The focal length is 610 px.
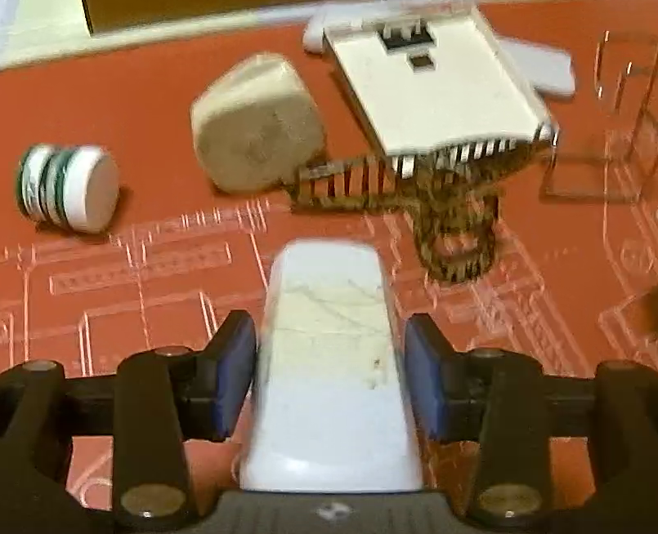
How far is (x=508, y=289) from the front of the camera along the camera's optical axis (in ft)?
0.73

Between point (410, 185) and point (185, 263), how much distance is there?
0.306ft

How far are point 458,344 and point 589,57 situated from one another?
8.27 inches

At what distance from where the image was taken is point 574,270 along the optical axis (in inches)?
8.98

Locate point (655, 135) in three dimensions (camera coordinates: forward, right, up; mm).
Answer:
(278, 169, 63)

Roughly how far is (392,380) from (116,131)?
0.19 m

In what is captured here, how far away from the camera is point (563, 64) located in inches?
11.68

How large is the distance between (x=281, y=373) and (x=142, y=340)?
0.284 ft

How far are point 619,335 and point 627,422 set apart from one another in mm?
150

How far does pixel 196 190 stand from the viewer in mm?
244

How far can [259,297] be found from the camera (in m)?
0.22

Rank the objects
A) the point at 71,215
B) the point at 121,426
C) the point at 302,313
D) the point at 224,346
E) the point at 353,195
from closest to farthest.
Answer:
the point at 121,426 → the point at 224,346 → the point at 302,313 → the point at 71,215 → the point at 353,195

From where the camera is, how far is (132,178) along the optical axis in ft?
0.81

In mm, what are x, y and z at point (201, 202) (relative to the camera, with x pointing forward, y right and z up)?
(240, -51, 25)

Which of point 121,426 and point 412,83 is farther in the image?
point 412,83

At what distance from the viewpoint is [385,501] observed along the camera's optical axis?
6.6cm

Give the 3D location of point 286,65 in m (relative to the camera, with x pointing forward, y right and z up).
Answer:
(0.222, -0.016, 0.076)

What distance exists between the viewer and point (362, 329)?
14.4 cm

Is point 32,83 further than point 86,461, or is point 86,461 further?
point 32,83

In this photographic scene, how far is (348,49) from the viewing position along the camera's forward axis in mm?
277

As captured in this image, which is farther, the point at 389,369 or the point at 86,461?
the point at 86,461

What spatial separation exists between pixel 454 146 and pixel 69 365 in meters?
0.17

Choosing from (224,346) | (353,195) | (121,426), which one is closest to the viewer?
(121,426)
